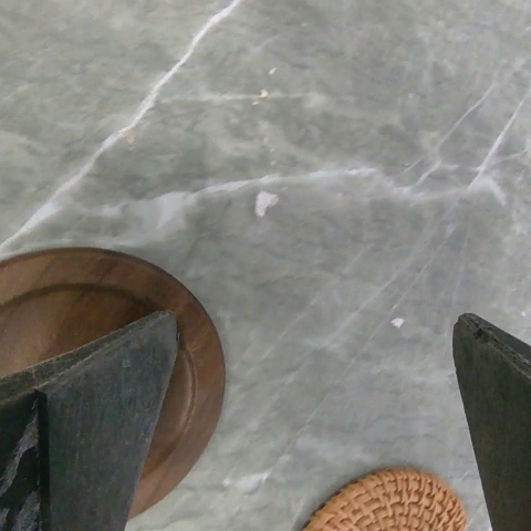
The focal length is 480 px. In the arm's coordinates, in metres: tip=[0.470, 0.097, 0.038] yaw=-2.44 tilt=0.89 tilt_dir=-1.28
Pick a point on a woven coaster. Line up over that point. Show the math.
Woven coaster: pixel (399, 500)
Spot straight below the gripper: (278, 308)
Error right in the picture: about 0.054 m
Error up in the picture: about -0.088 m
Picture right, in the arm's axes = (cos(yaw), sin(yaw)) = (cos(-2.44), sin(-2.44)) = (-0.764, -0.645)
Picture up, in the arm's axes = (-sin(yaw), cos(yaw)) = (0.645, -0.764)
Move = error right * picture right + error up * picture up = 0.054 * (-0.764, -0.645) + (-0.088) * (0.645, -0.764) = (-0.098, 0.032) m
Goal = tip + move = (0.470, 0.097) + (-0.098, 0.032) = (0.372, 0.129) m
Distance to move = sqrt((-0.098)^2 + 0.032^2) = 0.103 m
Lined up already (within 0.02 m)? 0.103 >= 0.02, so no
